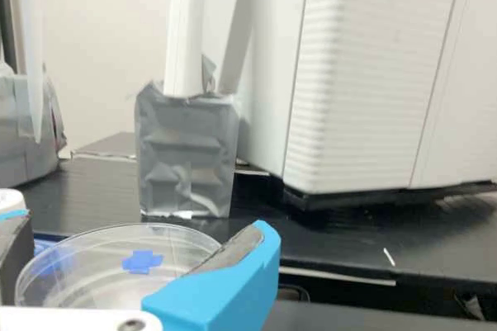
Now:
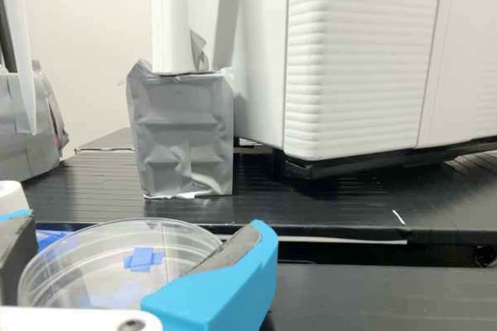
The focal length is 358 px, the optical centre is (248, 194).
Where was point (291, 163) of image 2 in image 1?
[288, 193]
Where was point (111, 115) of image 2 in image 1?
[109, 118]
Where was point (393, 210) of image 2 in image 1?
[384, 249]
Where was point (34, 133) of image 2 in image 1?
[38, 138]
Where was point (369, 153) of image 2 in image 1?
[364, 189]
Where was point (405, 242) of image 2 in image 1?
[394, 283]
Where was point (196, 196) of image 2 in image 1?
[193, 217]
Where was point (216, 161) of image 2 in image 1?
[216, 184]
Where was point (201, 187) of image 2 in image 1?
[198, 208]
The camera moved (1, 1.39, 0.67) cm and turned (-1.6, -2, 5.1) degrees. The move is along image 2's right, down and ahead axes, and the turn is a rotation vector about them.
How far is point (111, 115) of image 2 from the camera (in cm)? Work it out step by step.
Same point in image 1: (109, 118)
Lens distortion: small
Corrected for the turn = (109, 118) rotated by (1.6, 2, -5.1) degrees = (116, 121)
Disparity in y = 121 - 115 = 6 px, too small to triangulate
Depth ≈ 105.1 cm
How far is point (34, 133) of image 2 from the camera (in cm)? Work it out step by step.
Same point in image 1: (38, 138)
Lens distortion: small
Corrected for the turn = (38, 138) rotated by (1.6, 2, -5.1) degrees = (49, 147)
Disparity in x = 49 - 34 = 15 px
Pixels from centre = 49 - 248 = -199 px
Depth = (focal length · move right - pixels from centre · move ahead) / disparity = (358 · 1 - (-199) · 0.67) / 15 = (358 - (-133.33)) / 15 = 491.33 / 15 = 32.8 cm
